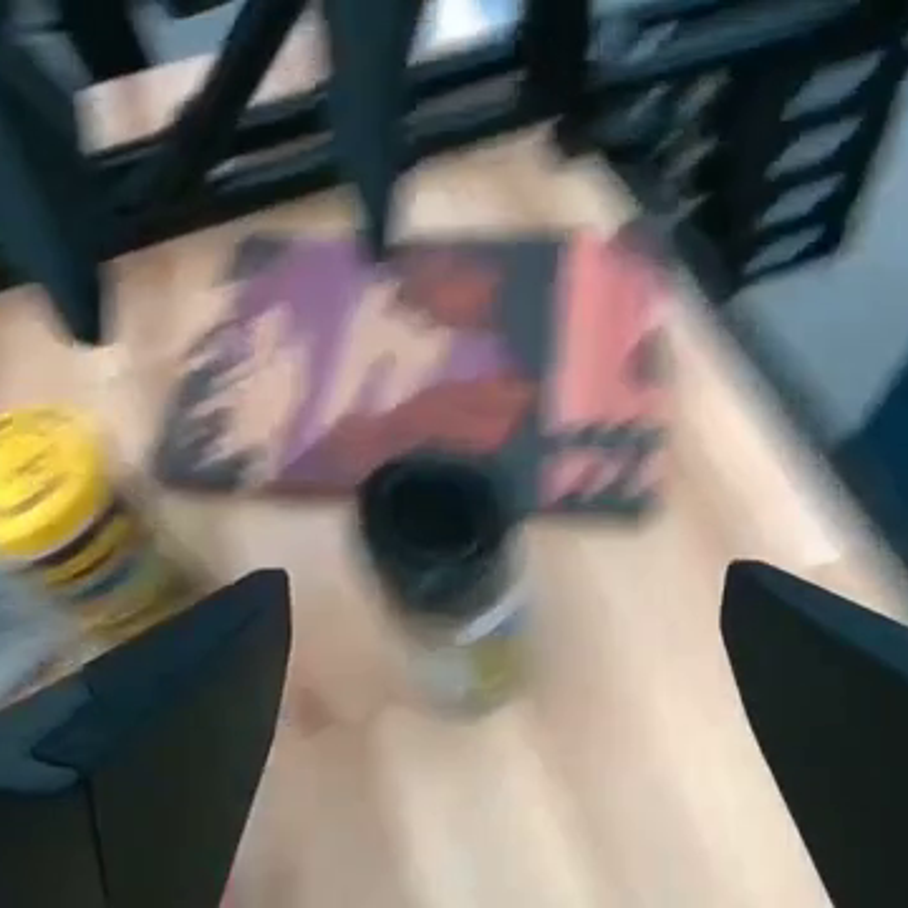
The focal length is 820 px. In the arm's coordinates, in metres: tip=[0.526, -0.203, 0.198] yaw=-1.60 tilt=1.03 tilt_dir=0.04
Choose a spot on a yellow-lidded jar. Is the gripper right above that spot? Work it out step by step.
Yellow-lidded jar: at (36, 508)
Going straight down, the gripper lands at: (548, 894)
Gap right in the image ≈ -0.134 m
Gap up in the image ≈ 0.079 m
Image right, in the arm's axes = (cos(yaw), sin(yaw)) = (cos(-1.60), sin(-1.60)) = (-0.029, -1.000)
Image up, in the arm's axes = (-sin(yaw), cos(yaw)) = (1.000, -0.029)
Move = gap right × image right + gap up × image up = -0.134 × (-0.029, -1.000) + 0.079 × (1.000, -0.029) = (0.083, 0.132) m
New position = tip + move = (0.526, -0.203) + (0.083, 0.132) = (0.609, -0.071) m
Length of the move = √(0.083² + 0.132²) = 0.156 m
Lined up (within 0.02 m)? 0.156 ≥ 0.02, so no
